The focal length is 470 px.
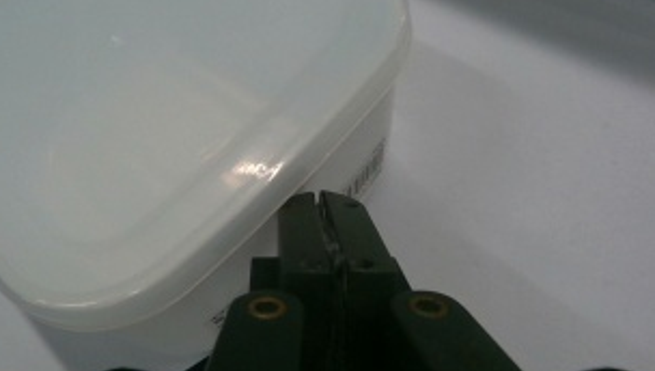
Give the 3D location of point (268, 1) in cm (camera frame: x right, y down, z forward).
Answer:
(-1.5, -4.6, 11.7)

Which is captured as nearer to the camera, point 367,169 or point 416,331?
point 416,331

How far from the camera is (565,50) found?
18.3 cm

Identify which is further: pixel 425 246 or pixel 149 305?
pixel 425 246

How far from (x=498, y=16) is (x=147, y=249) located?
0.552 ft

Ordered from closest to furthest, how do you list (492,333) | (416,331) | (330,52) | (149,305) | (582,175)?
(416,331) → (149,305) → (330,52) → (492,333) → (582,175)

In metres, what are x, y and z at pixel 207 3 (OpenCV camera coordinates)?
(-0.031, -0.047, 0.119)

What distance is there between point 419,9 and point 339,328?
0.16 m

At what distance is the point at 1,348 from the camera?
14.2 cm

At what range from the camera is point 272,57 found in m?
0.11

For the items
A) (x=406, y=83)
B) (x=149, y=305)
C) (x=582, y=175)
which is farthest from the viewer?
(x=406, y=83)

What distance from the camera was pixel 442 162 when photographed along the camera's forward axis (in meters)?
0.16

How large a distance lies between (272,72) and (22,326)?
123 mm

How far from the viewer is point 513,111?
17.2cm

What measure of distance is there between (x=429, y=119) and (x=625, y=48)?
0.07 m

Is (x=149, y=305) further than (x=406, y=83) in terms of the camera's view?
No

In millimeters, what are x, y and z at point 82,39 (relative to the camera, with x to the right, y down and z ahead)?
(-64, -38, 117)

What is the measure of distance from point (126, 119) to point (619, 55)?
170 millimetres

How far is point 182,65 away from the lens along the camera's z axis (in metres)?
0.11

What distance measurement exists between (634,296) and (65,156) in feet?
0.50

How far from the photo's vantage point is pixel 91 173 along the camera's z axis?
0.316 feet

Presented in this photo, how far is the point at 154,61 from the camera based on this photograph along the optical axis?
0.365 feet

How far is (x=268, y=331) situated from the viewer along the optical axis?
0.06 metres
